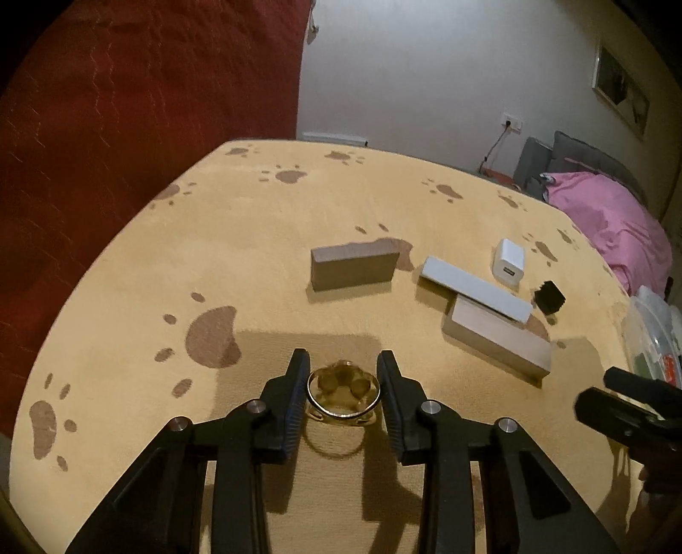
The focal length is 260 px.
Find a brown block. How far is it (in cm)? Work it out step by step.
Pixel: (351, 264)
Opposite edges: (351, 242), (357, 284)
Span in the image = √((357 − 351)² + (284 − 242)²) = 42 px
Physical span ≈ 3.0 cm
Depth = focal length × physical span ÷ span in the image = 260 × 3.0 ÷ 42 = 18.6 cm
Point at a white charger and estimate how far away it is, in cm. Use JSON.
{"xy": [510, 256], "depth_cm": 21.1}
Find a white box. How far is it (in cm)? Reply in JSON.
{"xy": [437, 270], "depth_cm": 17.3}
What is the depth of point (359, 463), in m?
0.105
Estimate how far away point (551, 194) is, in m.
1.154
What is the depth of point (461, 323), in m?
0.156
